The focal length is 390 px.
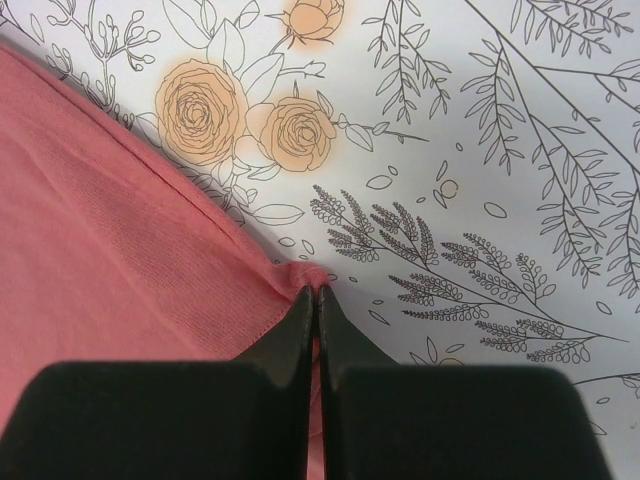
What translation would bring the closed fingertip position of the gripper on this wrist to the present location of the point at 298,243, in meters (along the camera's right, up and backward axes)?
(-0.007, 0.019, -0.002)

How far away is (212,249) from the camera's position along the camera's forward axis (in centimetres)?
15.9

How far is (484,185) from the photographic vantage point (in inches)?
5.06

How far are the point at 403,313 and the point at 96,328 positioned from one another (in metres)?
0.146

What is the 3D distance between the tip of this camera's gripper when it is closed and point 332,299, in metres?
0.022

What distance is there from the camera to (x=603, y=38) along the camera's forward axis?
0.364ft

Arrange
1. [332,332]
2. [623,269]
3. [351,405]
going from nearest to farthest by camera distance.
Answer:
[351,405], [332,332], [623,269]

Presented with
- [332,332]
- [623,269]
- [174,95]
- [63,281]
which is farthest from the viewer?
[63,281]

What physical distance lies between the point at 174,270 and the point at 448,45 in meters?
0.130

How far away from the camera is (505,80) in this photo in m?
0.120

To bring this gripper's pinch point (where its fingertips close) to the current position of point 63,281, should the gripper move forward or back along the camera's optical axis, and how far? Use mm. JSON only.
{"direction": "forward", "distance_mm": 40}

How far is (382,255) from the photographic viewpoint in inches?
5.64

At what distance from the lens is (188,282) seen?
0.527 feet

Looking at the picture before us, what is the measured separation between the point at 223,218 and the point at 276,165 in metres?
0.029

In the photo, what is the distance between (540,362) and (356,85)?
11.5 centimetres

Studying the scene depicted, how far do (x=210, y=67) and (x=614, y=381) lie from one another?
18.0 cm

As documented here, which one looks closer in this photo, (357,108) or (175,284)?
(357,108)

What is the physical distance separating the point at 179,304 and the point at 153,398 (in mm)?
139

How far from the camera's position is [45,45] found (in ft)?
0.530

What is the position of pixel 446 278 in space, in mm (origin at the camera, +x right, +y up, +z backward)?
(45, -12, -139)

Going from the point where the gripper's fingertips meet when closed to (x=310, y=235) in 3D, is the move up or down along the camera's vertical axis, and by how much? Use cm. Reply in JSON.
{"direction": "up", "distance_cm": 2.3}

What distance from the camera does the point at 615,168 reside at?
0.385 ft

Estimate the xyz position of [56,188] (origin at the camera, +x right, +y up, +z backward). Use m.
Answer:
(-0.115, 0.024, -0.170)

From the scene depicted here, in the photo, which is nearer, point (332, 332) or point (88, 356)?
point (332, 332)

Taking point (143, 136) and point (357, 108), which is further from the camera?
point (143, 136)

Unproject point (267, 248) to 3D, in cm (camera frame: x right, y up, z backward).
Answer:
(-2.1, -0.2, -15.5)

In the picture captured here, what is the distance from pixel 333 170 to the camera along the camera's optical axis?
0.462 feet
